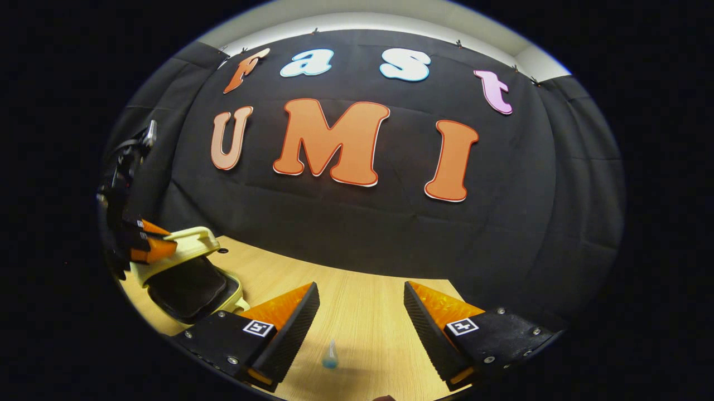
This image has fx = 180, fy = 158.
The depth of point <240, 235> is 69.0 cm.
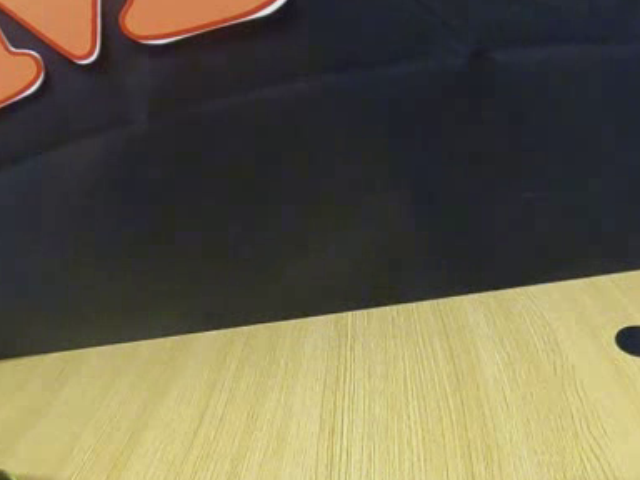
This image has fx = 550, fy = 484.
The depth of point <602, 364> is 46.7 cm.
